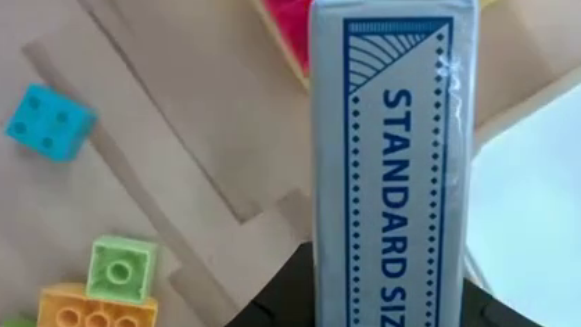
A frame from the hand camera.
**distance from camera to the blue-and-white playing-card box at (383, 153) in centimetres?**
Approx. 5.4 cm.

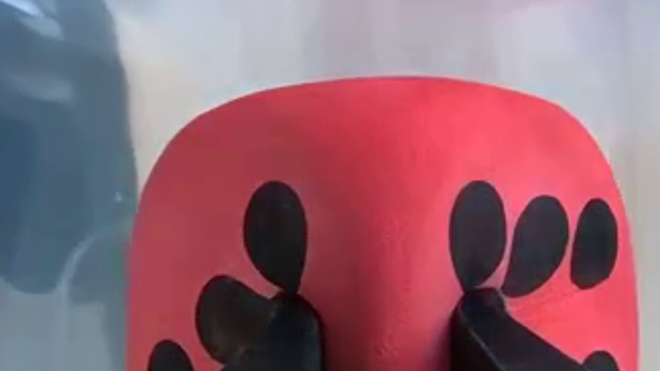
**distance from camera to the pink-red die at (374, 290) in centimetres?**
Approx. 8.8 cm.

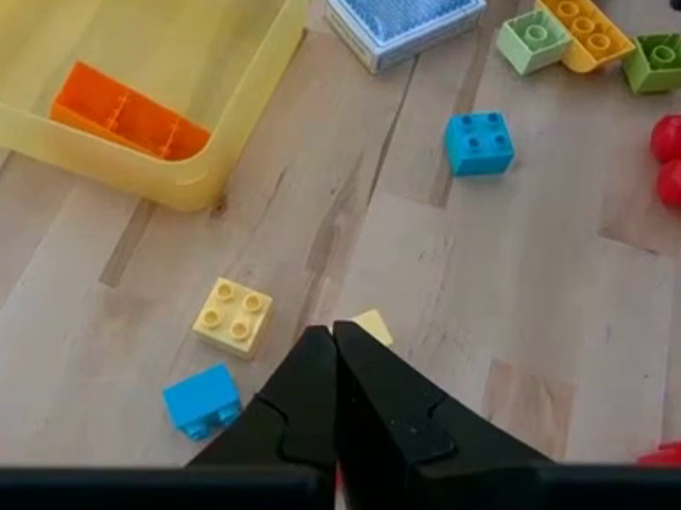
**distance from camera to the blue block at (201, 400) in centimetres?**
Approx. 26.0 cm.

